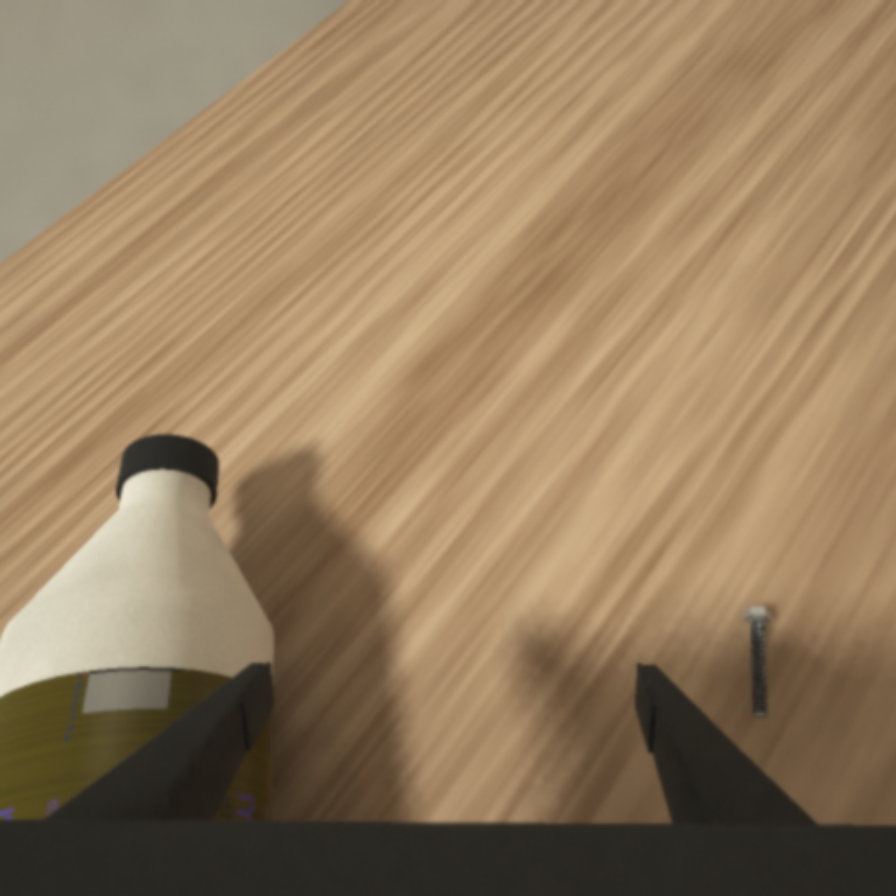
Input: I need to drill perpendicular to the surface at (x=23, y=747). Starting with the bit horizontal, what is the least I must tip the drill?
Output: 89°.
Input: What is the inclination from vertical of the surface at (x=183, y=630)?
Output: 38°.
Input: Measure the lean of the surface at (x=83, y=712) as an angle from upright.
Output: 69°.
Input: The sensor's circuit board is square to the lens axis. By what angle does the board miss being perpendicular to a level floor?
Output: 50°.
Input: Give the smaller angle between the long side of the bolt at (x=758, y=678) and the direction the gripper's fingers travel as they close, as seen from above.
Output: 80°.
